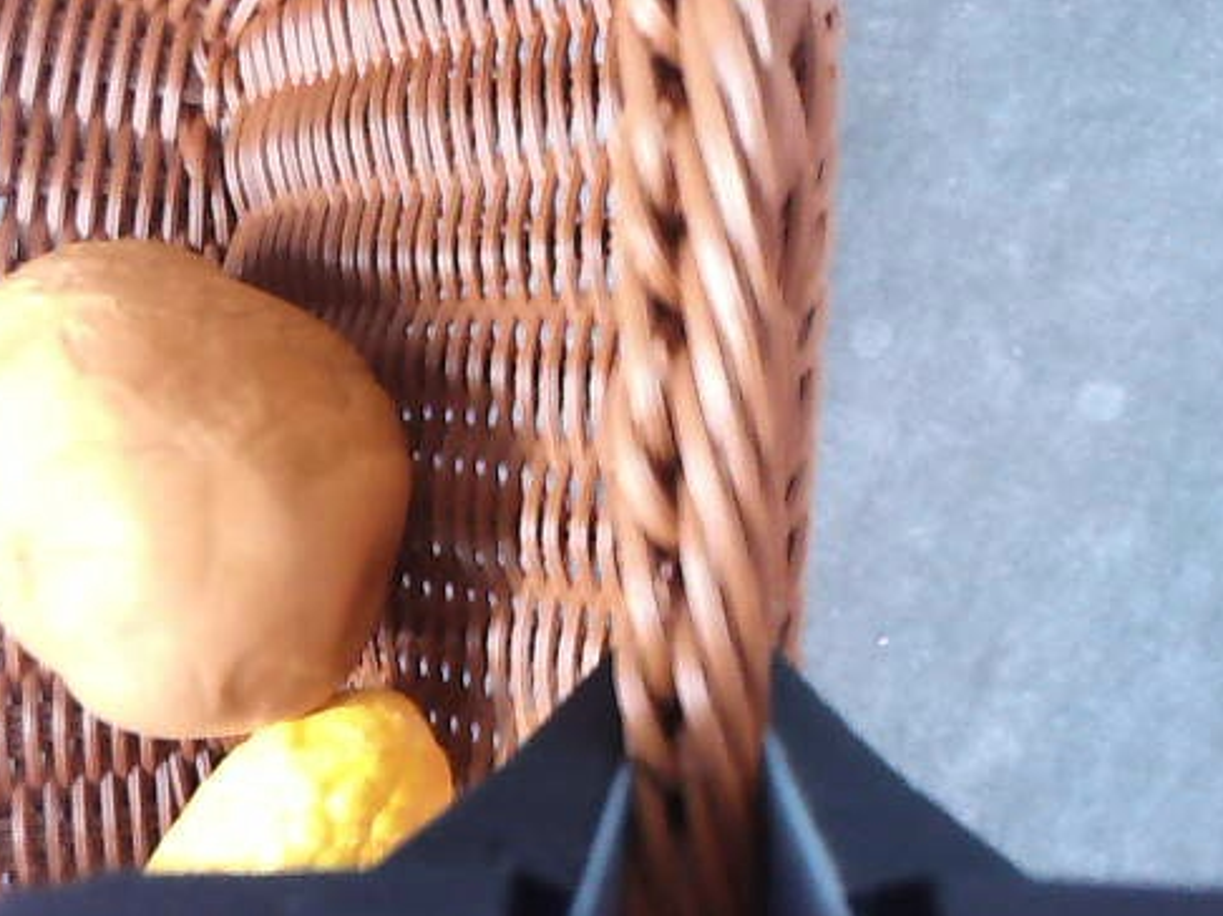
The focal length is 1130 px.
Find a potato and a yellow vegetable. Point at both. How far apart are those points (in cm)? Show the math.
Potato: at (174, 459), depth ≈ 15.7 cm
Yellow vegetable: at (325, 791), depth ≈ 17.0 cm
Gap across the image ≈ 5.3 cm
Depth gap = 17.0 − 15.7 = 1.3 cm
Total distance = √(gap across the image² + depth gap²) = √(5.3² + 1.3²) = 5.5 cm
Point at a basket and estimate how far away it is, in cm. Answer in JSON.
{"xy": [476, 94], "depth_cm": 19.6}
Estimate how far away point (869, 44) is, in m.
0.327
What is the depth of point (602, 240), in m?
0.180
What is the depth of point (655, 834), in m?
0.098
